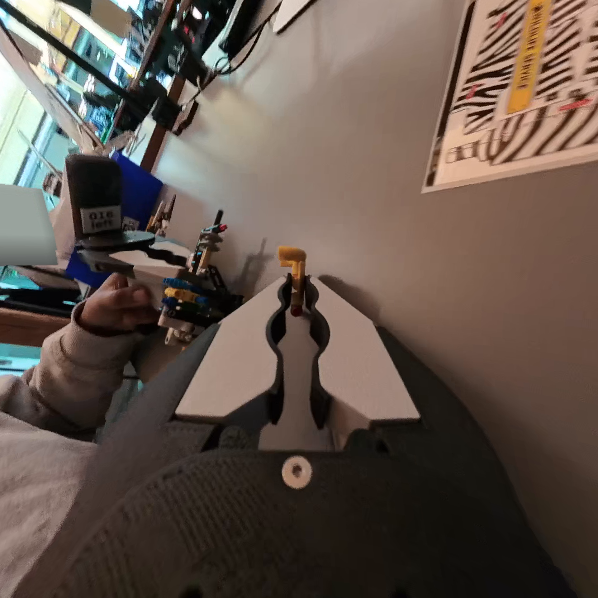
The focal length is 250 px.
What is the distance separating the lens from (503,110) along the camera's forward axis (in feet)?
0.394

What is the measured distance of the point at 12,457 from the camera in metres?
0.234

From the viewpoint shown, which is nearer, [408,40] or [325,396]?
[325,396]

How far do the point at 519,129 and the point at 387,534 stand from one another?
0.161 meters

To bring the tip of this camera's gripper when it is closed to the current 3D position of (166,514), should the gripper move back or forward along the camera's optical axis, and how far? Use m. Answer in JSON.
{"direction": "back", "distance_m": 0.108}

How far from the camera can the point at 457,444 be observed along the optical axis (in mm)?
58

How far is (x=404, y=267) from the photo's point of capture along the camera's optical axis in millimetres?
133

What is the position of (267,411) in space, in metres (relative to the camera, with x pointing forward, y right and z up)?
(0.072, -0.009, -0.032)

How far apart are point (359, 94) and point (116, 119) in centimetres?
455.3

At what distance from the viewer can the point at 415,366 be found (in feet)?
0.256

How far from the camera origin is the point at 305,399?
153mm

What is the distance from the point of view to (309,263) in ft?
0.604

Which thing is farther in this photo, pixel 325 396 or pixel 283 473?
pixel 325 396

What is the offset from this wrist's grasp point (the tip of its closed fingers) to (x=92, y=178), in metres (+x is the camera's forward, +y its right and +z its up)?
(0.104, -0.211, 0.109)

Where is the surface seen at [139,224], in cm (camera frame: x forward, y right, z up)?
(58.3, -37.1, 17.3)

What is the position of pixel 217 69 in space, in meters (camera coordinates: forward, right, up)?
(0.478, -0.155, 0.436)

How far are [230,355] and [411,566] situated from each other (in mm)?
63

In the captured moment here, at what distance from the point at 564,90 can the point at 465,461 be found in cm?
15.3

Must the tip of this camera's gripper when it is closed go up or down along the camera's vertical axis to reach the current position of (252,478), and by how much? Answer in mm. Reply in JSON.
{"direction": "down", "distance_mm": 49}

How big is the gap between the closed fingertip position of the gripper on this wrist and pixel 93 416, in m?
0.429

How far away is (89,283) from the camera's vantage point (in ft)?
1.762

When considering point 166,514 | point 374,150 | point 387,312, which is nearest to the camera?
point 166,514

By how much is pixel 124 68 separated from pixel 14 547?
577.1 centimetres

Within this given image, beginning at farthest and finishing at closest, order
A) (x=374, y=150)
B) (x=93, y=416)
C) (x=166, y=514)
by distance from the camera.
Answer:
(x=93, y=416)
(x=374, y=150)
(x=166, y=514)

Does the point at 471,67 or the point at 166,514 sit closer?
the point at 166,514

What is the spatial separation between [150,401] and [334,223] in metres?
0.152

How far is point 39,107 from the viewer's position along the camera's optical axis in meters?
4.254
